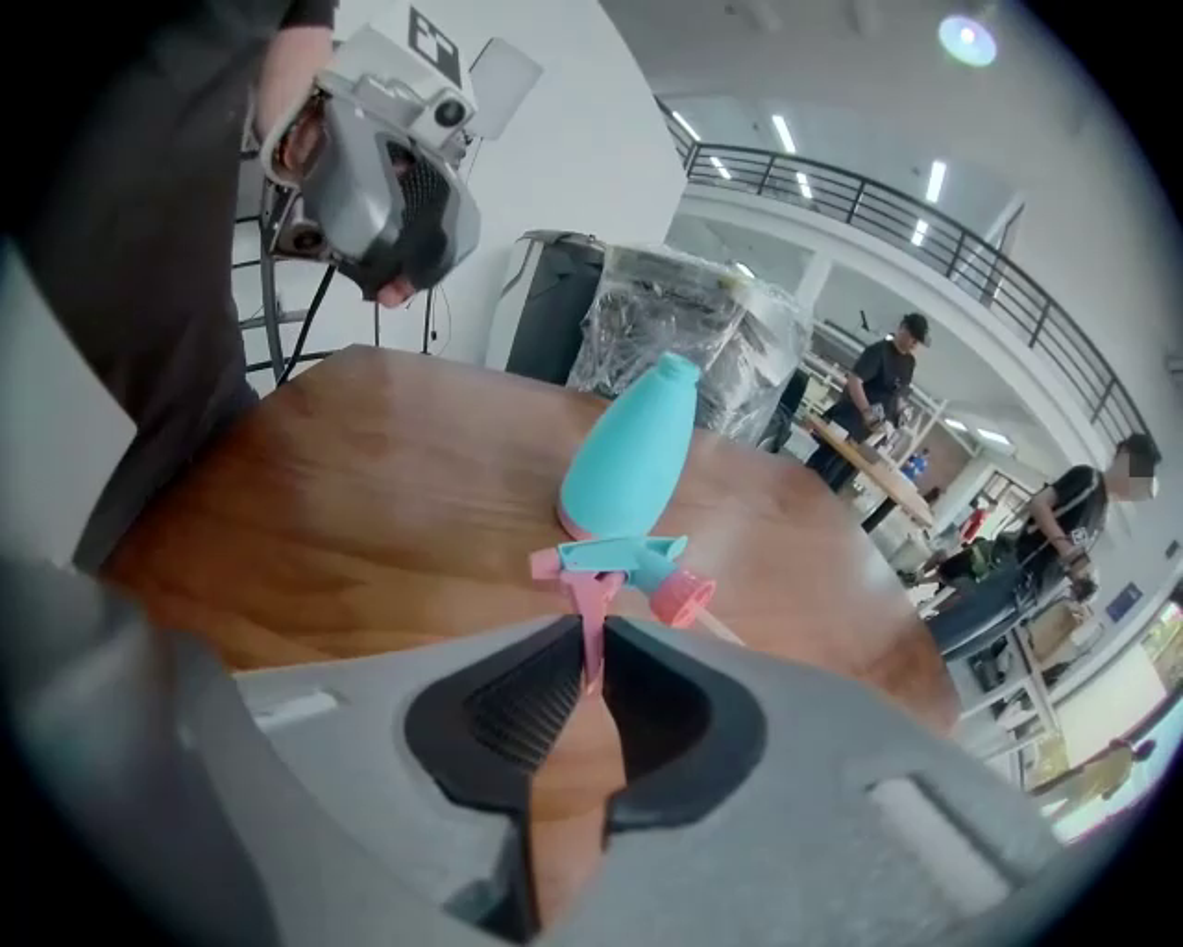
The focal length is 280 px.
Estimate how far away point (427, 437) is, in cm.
24.2
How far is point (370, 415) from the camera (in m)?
0.236
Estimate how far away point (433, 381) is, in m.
0.320
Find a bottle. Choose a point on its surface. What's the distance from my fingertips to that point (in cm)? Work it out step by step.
Where the fingertips would meet: pixel (577, 605), depth: about 10.7 cm
Bottle: pixel (621, 478), depth: about 17.1 cm
Forward = object depth - fingertip depth = 17.1 - 10.7 = 6.4 cm
Right of the fingertips: about 2.3 cm
Down from the fingertips: about -5.1 cm
Total distance = sqrt(forward^2 + right^2 + down^2) = sqrt(6.4^2 + 2.3^2 + (-5.1)^2) = 8.5 cm
